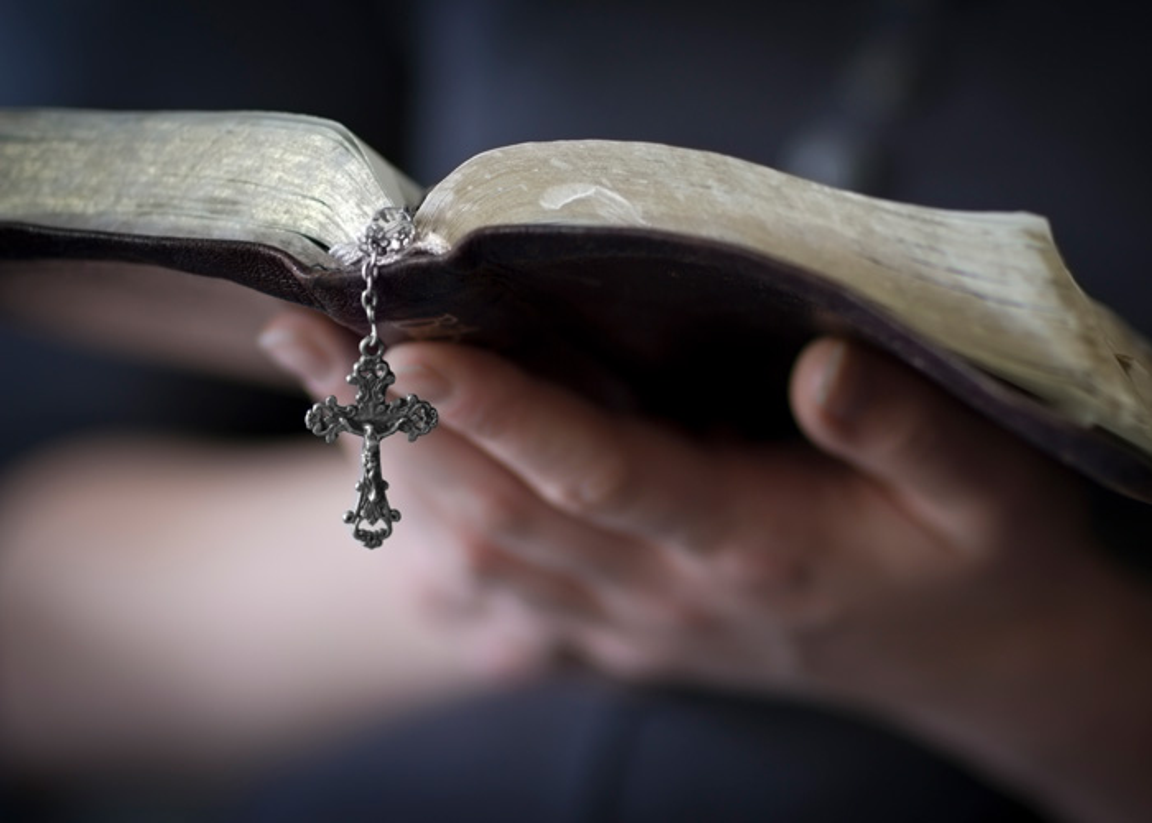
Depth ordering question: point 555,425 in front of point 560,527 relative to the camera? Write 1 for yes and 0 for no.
1

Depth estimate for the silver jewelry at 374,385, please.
Its depth is about 288 mm.

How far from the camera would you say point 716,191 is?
It's roughly 265 mm from the lens.

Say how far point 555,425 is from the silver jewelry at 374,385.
Best guess: 47 mm.

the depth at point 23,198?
It's about 300 mm away.

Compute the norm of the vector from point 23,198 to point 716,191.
Around 142 mm.

